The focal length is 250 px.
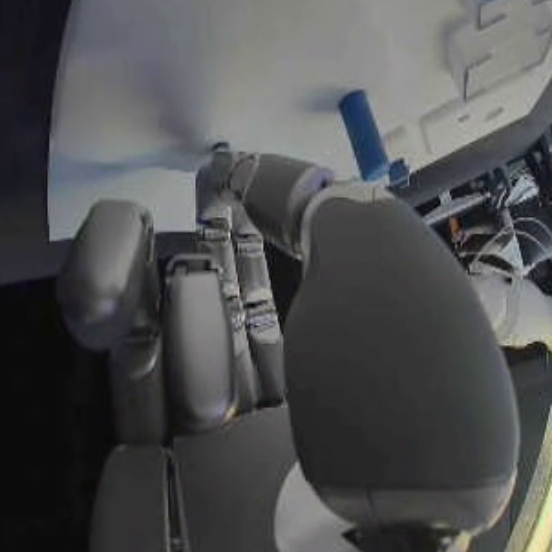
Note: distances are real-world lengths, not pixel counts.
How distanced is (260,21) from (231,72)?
2.1 cm

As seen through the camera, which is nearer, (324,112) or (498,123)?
(324,112)

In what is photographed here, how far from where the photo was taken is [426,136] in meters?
0.197

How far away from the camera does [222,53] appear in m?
0.074

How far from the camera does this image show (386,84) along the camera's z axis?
0.122 m

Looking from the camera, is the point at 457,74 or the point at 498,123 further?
the point at 498,123

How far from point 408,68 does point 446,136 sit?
0.476 feet

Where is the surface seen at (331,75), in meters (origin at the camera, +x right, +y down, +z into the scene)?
(0.027, -0.080, 0.104)

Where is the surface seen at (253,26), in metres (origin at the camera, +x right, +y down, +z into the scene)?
(-0.010, -0.070, 0.068)

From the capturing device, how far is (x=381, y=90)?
0.413 ft

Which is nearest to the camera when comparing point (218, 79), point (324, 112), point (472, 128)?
point (218, 79)

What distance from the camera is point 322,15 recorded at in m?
0.073

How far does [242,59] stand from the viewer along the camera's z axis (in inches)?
3.13

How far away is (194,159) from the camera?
0.124 metres

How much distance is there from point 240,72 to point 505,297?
1.554ft

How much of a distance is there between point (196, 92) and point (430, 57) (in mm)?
133

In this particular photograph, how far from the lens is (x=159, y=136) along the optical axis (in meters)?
0.097

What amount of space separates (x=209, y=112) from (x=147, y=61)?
0.121ft

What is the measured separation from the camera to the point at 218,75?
0.082m

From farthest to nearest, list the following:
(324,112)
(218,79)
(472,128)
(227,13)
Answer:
1. (472,128)
2. (324,112)
3. (218,79)
4. (227,13)

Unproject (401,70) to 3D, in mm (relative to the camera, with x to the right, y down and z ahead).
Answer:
(73, -98, 112)

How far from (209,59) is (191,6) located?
0.020m

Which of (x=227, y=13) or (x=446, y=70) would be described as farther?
(x=446, y=70)
